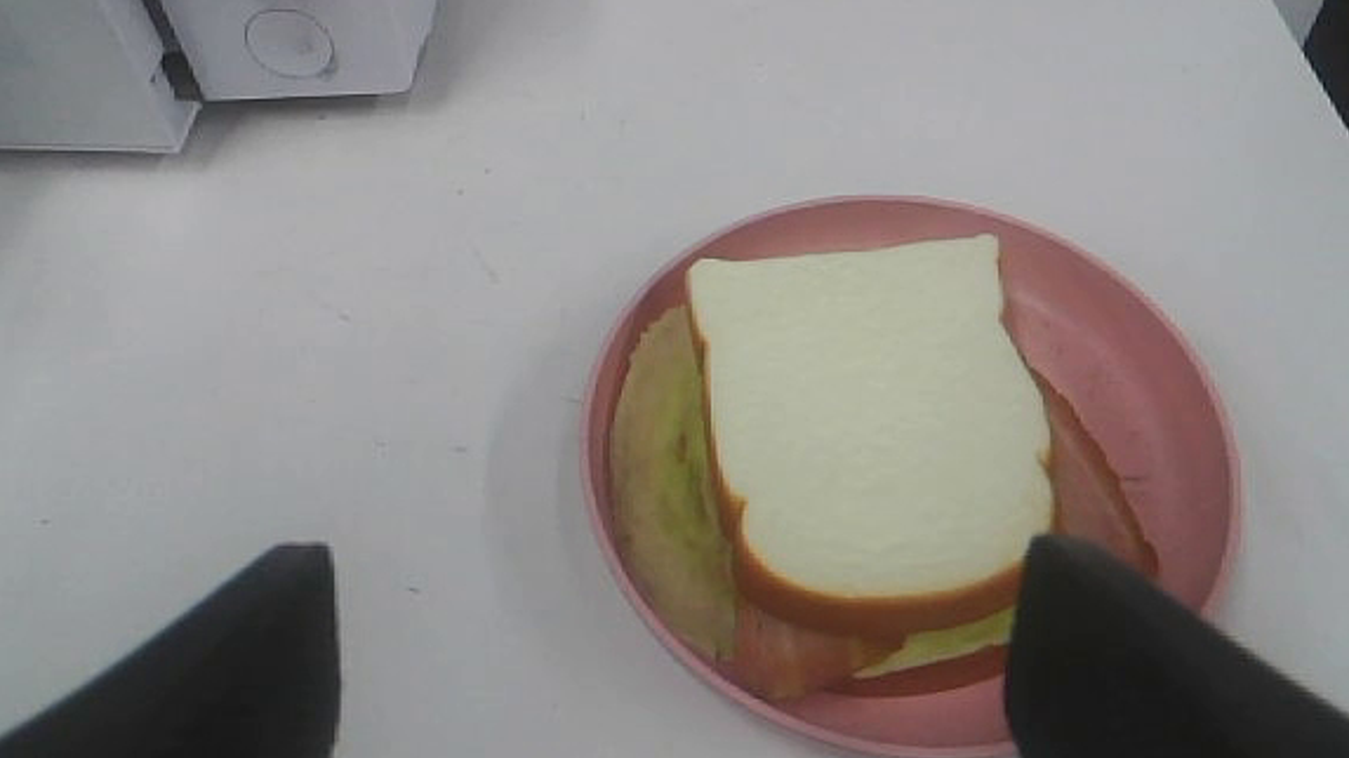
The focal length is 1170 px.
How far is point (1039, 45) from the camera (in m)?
0.556
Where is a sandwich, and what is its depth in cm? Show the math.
Location: (844, 457)
Edge pixels: (739, 261), (952, 683)
Apparent span = √((952 − 739)² + (683 − 261)²) = 473 px
Physical span ≈ 15.1 cm
Depth = focal length × physical span ÷ apparent span = 1170 × 15.1 ÷ 473 = 37.4 cm
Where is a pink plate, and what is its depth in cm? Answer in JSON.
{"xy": [1084, 328], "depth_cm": 42.6}
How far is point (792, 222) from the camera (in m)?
0.443
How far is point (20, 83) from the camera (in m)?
0.513
